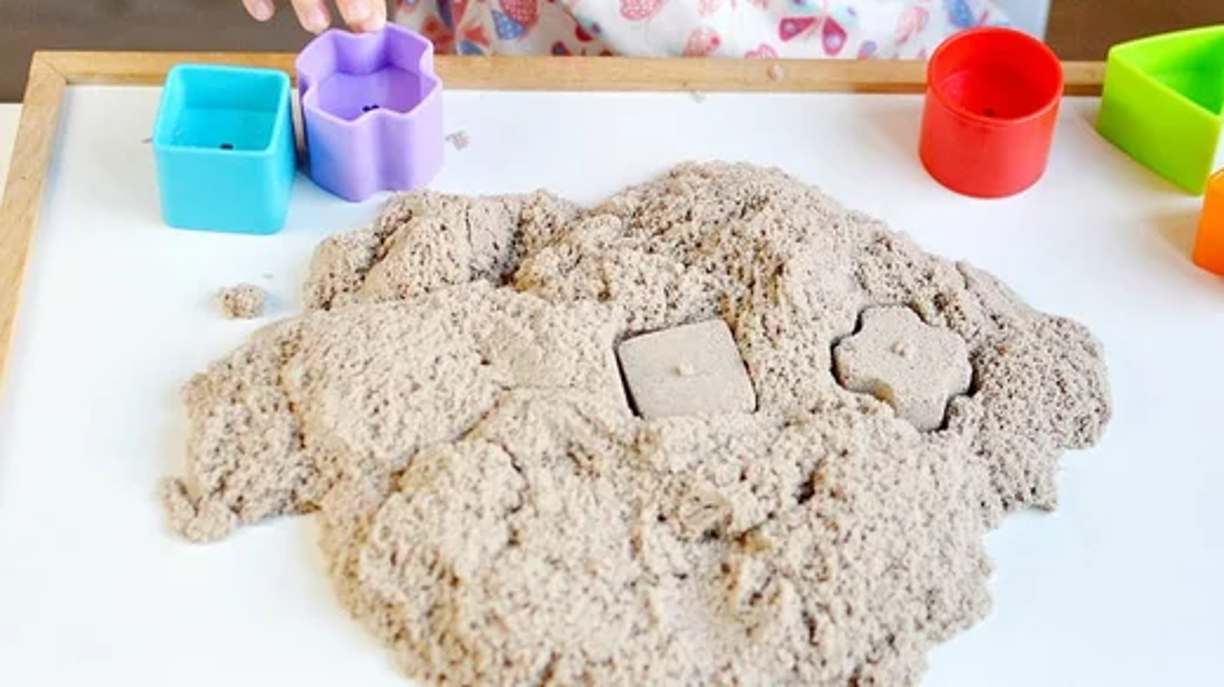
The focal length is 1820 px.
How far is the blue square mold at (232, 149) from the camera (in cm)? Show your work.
Opposite edges: (224, 65), (224, 232)
Real size ≈ 7.3 cm
Size in pixels = 232 − 65 = 167 px
Distance = focal length × real size / size in pixels = 1820 × 7.3 / 167 = 79.6 cm
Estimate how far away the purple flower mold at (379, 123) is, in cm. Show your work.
Opposite edges: (367, 32), (367, 198)
Real size ≈ 7.4 cm
Size in pixels = 198 − 32 = 166 px
Distance = focal length × real size / size in pixels = 1820 × 7.4 / 166 = 81.1 cm
